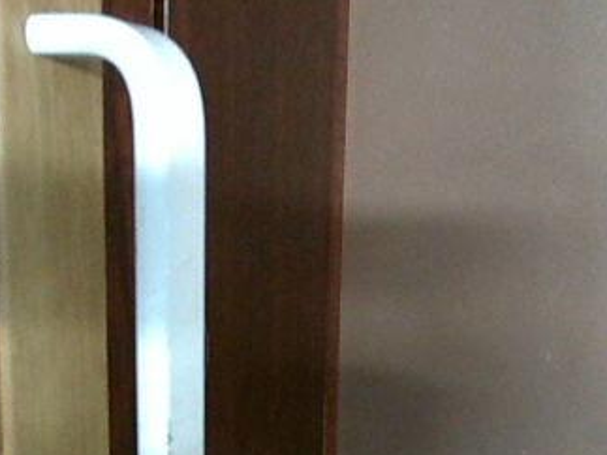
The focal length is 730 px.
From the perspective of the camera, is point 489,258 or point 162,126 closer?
point 162,126

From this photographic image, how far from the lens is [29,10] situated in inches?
5.78

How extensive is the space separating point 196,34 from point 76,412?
100mm

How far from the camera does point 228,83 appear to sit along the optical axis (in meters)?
0.213

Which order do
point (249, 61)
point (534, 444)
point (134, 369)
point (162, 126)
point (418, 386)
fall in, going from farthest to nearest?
1. point (418, 386)
2. point (534, 444)
3. point (249, 61)
4. point (134, 369)
5. point (162, 126)

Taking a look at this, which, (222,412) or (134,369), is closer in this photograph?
(134,369)

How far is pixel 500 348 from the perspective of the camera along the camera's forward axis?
0.876ft

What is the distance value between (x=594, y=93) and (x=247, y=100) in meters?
0.119

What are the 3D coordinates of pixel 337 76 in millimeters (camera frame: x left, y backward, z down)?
(-13, -280, -58)

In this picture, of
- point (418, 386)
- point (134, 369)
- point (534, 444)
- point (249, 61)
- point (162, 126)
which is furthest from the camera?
point (418, 386)

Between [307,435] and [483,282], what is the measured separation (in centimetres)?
8.9

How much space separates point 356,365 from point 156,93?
188 mm

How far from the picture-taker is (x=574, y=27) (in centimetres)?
24.5

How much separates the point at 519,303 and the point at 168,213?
6.63 inches

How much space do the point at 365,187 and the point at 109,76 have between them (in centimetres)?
13.9

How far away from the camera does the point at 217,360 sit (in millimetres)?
219

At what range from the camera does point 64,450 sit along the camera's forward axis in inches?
6.36

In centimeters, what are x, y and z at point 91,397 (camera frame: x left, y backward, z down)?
(4.7, -16.8, 3.8)

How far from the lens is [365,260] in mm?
290

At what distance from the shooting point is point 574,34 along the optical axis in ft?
0.804

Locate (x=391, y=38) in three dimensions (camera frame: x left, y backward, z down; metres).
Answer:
(-0.034, -0.276, -0.072)

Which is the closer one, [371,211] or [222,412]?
[222,412]

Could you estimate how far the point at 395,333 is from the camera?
0.941 ft
